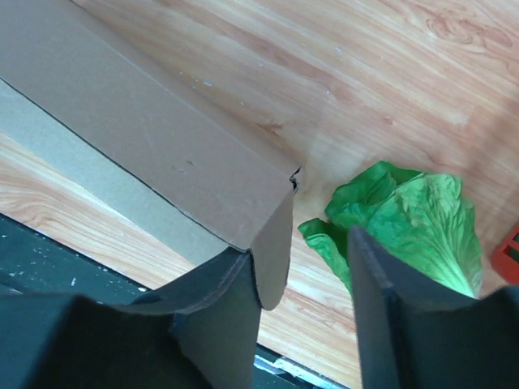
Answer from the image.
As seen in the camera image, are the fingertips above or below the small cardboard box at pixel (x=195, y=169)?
below
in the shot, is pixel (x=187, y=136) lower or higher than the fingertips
higher
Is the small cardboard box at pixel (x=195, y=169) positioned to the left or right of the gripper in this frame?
left
